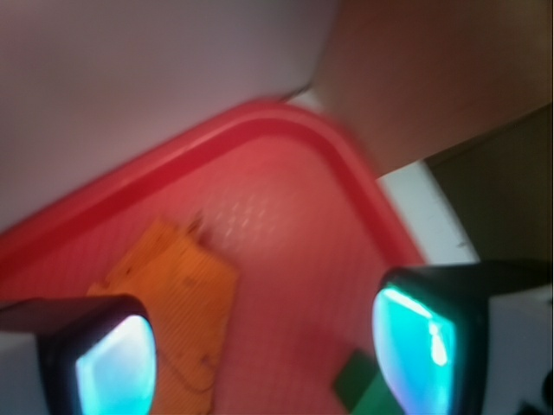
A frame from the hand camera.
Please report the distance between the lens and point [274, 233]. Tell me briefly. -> About 16.4 centimeters from the camera.
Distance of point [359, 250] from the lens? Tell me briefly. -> 16.6 centimeters or so.
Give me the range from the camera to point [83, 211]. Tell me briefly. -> That's 14.9 centimeters.
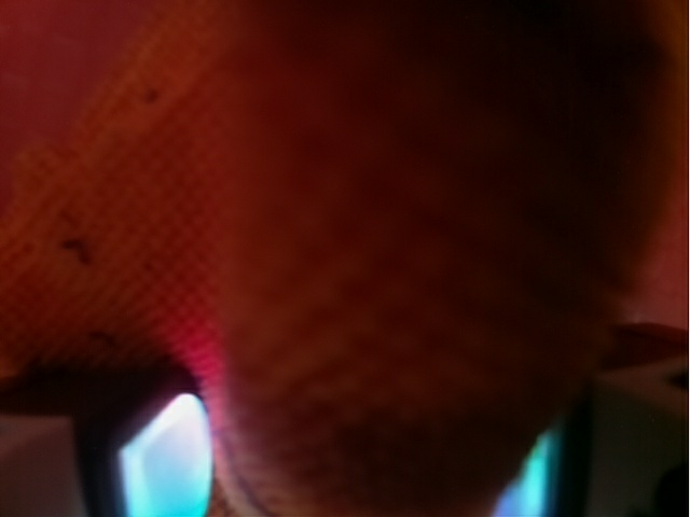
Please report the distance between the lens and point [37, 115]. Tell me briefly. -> About 5.1 centimeters from the camera.
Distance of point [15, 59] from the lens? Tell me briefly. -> 4.9 centimeters or so.
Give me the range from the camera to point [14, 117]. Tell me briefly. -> That's 5.0 centimeters.
